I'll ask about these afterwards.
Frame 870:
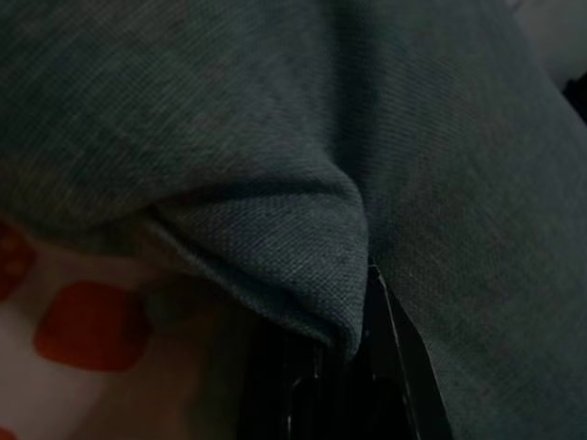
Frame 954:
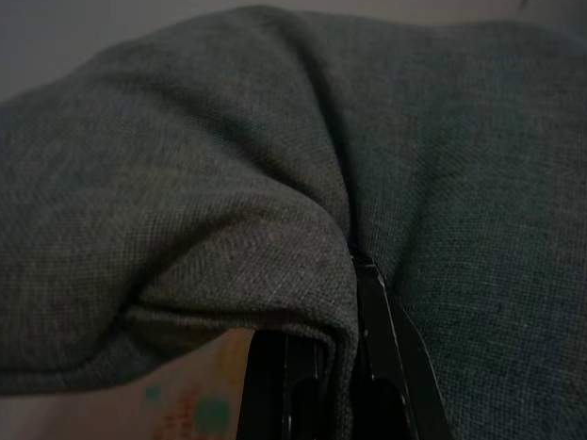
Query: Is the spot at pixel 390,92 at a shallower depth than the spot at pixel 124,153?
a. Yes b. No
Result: b
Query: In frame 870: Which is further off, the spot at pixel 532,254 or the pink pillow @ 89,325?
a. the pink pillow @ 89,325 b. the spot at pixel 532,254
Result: b
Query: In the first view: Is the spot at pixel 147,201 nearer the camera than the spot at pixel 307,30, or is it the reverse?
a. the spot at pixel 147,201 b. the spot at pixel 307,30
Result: a
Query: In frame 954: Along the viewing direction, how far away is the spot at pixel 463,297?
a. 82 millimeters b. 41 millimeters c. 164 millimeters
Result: a
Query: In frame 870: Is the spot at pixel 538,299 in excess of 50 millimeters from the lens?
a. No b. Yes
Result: b
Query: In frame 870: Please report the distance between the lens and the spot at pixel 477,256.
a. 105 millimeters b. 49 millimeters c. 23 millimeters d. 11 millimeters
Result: a
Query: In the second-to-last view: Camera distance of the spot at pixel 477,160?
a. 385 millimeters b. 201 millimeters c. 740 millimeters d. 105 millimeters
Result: d
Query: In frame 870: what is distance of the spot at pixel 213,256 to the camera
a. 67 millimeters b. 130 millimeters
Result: a
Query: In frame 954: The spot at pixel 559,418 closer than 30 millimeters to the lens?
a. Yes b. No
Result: b
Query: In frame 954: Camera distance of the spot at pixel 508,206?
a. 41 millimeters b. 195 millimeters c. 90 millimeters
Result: c
